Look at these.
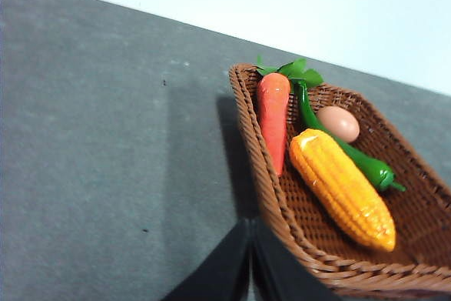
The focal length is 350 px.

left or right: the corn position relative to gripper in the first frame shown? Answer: Right.
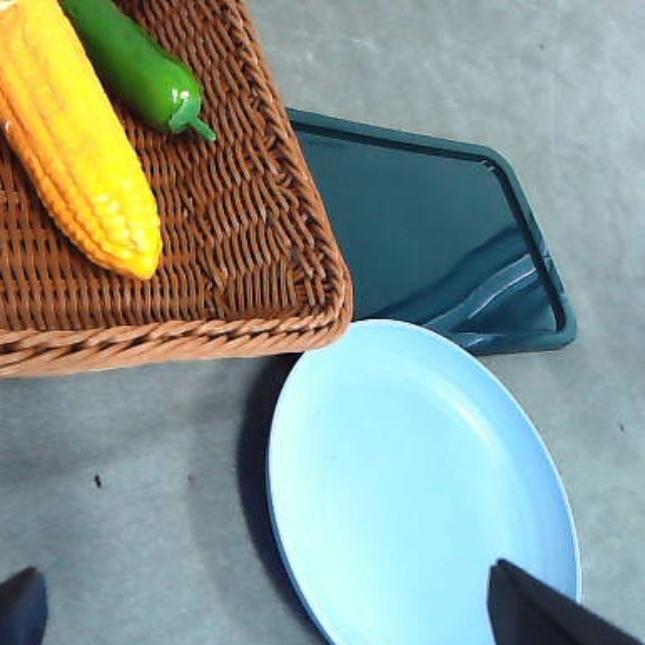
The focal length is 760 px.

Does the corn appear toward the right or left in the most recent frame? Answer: Left.
